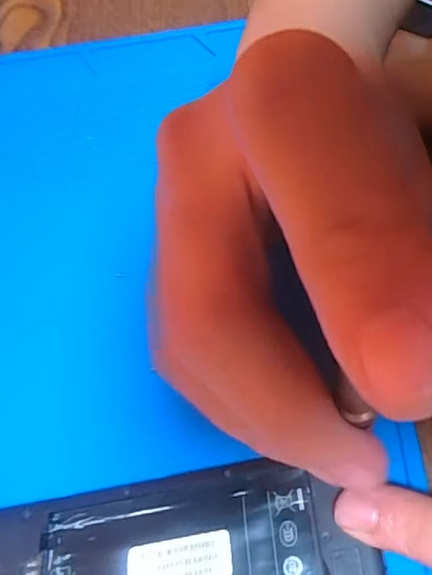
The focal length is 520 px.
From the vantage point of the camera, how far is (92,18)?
0.313 metres

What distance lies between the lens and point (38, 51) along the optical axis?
304mm

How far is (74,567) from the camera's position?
0.170 meters

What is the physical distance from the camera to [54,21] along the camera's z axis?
1.051ft

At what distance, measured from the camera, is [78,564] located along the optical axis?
0.558ft

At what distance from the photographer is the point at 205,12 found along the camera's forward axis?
0.302 m

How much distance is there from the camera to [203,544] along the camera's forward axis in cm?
16.3

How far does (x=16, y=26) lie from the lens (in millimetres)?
323

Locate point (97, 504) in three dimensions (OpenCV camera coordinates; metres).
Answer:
(-0.034, 0.068, 0.178)

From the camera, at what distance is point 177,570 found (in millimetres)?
161
